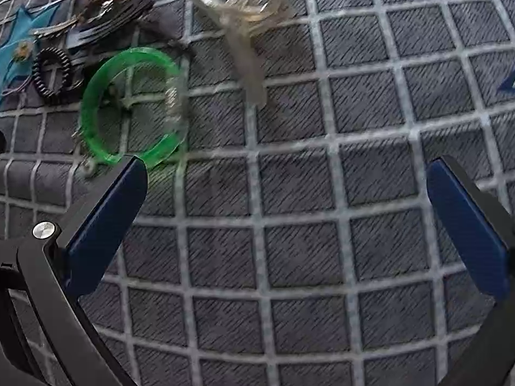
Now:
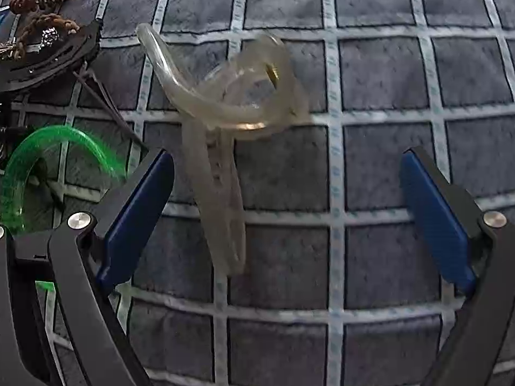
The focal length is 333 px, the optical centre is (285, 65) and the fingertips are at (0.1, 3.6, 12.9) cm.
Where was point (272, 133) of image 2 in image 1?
[274, 25]
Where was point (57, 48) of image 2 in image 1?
[118, 10]
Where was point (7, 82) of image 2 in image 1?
[78, 40]
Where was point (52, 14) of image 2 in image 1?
out of view
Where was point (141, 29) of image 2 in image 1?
out of view
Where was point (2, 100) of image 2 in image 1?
[70, 58]
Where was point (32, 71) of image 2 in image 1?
[98, 29]
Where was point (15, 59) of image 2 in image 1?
[79, 27]
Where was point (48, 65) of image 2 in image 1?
[112, 22]
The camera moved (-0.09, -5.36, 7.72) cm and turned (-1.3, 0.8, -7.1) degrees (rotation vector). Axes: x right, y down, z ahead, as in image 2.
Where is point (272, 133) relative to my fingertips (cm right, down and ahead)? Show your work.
Match in image 1: (274, 25)
Lens distortion: small
With the camera's turn undone = (274, 25) rotated by (1.3, -0.8, 7.1) degrees = (275, 16)
Disparity in y = 16 - 133 = -117 px
Pixels from centre = 16 - 65 = -49 px
Depth = (focal length · move down - pixels from centre · move ahead) / disparity = (333 · (-5.36) - (-49) · 7.72) / (-117) = (-1784.88 - (-378.28)) / (-117) = -1406.6 / (-117) = 12.0 cm
Right of the camera = (x - centre x) · depth / focal length = (272 - 285) · 12.0 / 333 = -0.5 cm
Down from the camera = (y - centre y) · depth / focal length = (133 - 65) · 12.0 / 333 = 2.5 cm
Offset = (right, down, depth) - fingertips = (-0.5, 2.5, 12.0) - (0.1, 3.6, 12.9) = (-0.6, -1.1, -0.9) cm
If I closed now, would that point be between the fingertips? maybe
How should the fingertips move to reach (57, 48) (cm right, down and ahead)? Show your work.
Match in image 1: (118, 10)
Lens distortion: too large to triangulate
Depth ≈ 14.8 cm
Right of the camera ≈ -12.2 cm
Down from the camera ≈ -0.9 cm
Offset = (right, down, depth) - fingertips = (-12.2, -0.9, 14.8) - (0.1, 3.6, 12.9) = (-12.3, -4.5, 1.9) cm
If I closed now, would that point be between the fingertips? no
